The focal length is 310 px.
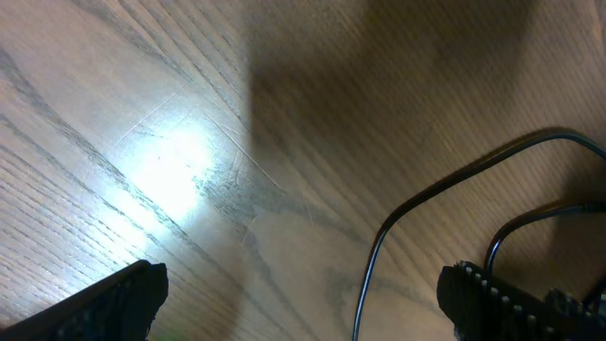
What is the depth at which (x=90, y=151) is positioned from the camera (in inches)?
6.55

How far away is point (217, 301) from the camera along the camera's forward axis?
0.668ft

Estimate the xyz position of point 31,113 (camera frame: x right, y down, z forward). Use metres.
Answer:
(-0.142, -0.030, 0.157)

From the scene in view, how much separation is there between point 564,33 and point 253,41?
0.178 meters

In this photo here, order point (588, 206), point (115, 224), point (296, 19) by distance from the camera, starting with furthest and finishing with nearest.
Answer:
point (588, 206) > point (115, 224) > point (296, 19)

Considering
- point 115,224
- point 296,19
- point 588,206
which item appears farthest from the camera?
point 588,206

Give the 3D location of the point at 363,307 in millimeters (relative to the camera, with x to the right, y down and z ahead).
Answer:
(41, 97, 218)

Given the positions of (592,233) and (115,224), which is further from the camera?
(592,233)

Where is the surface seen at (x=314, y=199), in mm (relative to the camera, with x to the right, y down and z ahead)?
(6, 17, 189)

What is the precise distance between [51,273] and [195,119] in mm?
132

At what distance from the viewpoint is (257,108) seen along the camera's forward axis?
0.169 metres

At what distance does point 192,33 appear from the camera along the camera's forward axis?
0.155m

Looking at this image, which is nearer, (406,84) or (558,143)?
(406,84)

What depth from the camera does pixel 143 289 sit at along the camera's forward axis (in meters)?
0.081

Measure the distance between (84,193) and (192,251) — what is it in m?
0.069

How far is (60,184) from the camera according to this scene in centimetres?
17.0

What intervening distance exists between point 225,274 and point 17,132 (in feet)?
0.452

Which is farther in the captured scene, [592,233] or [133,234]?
[592,233]

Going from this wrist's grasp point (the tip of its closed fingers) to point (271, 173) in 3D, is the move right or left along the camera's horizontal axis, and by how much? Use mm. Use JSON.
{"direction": "left", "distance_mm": 19}

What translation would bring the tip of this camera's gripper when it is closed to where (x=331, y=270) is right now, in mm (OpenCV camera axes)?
(19, 33, 111)

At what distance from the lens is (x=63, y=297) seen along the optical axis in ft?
0.627

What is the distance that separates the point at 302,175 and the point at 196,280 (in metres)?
0.097

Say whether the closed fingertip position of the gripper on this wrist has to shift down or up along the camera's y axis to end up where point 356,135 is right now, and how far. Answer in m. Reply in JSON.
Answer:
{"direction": "up", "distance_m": 0.054}

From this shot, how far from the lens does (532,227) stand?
214 mm

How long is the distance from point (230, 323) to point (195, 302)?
0.094 feet

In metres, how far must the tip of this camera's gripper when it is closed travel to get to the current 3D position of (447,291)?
0.043

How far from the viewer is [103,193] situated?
6.85 inches
